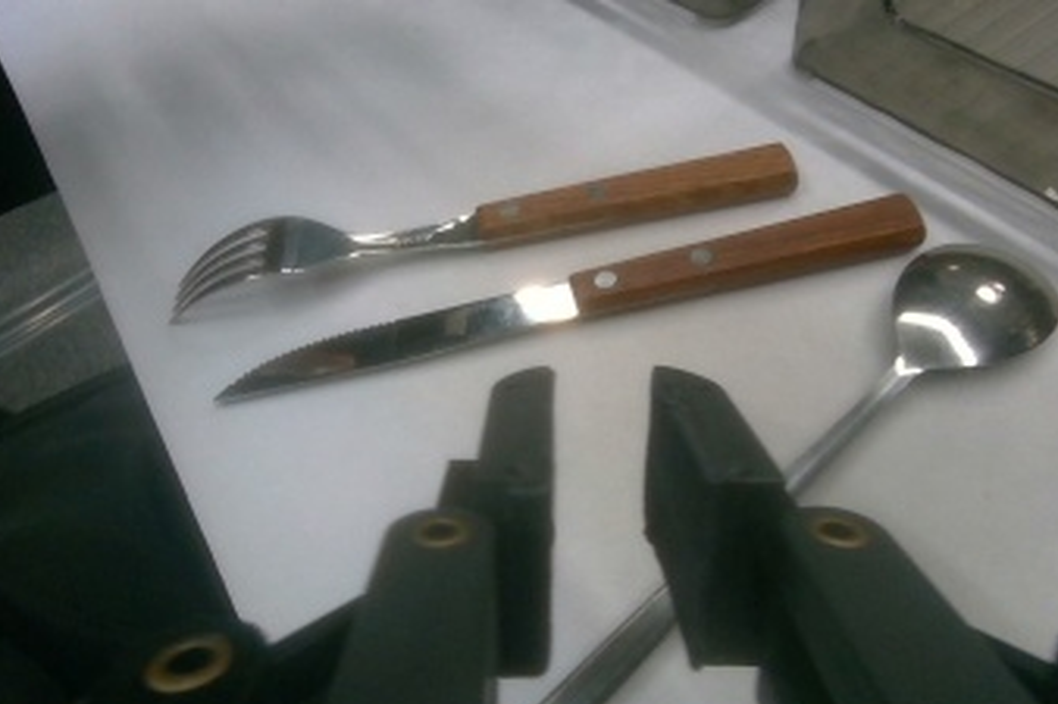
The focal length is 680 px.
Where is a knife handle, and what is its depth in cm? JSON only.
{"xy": [871, 229], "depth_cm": 18.5}
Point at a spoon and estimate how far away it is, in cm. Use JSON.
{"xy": [978, 305], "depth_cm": 17.6}
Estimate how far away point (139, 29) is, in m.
0.323
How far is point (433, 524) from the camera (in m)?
0.072
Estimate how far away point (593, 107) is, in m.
0.245
